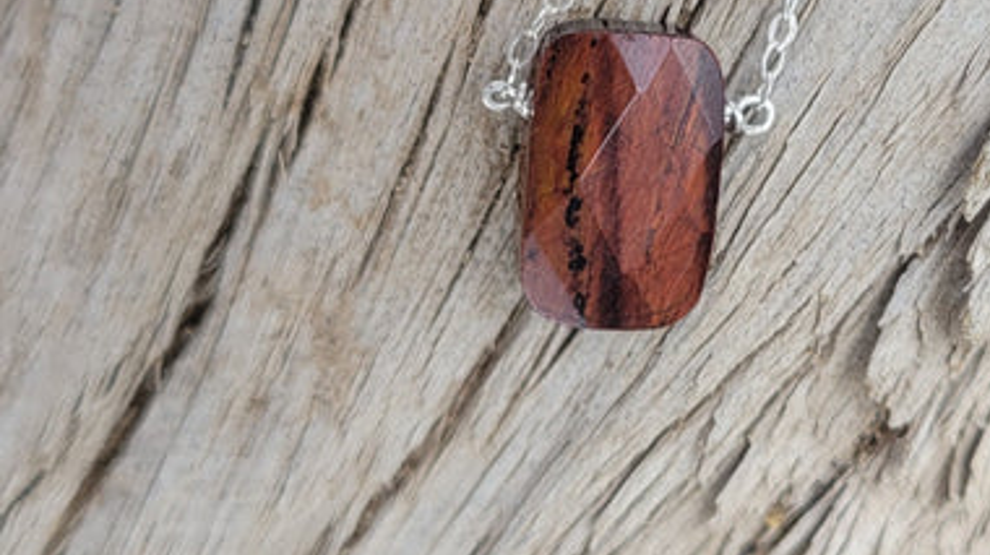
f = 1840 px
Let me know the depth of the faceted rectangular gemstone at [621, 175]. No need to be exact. 11cm
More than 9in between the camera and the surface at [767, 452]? no
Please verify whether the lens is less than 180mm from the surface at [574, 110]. yes
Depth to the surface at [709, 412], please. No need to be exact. 12cm
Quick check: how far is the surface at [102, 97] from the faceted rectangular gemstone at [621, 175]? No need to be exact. 3cm
